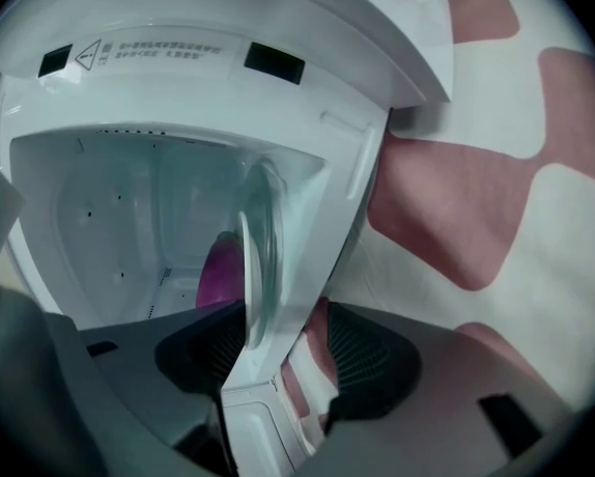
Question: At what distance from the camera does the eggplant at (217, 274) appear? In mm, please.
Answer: Looking through the camera, the eggplant at (217, 274) is about 134 millimeters away.

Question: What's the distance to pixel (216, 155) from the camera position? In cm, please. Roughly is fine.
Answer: Pixel (216, 155) lies at roughly 24 centimeters from the camera.

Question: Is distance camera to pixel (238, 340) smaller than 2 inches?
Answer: no

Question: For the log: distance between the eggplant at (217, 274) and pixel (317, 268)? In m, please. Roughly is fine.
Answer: As the crow flies, the eggplant at (217, 274) to pixel (317, 268) is 0.10 meters.

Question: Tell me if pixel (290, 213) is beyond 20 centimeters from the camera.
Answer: no

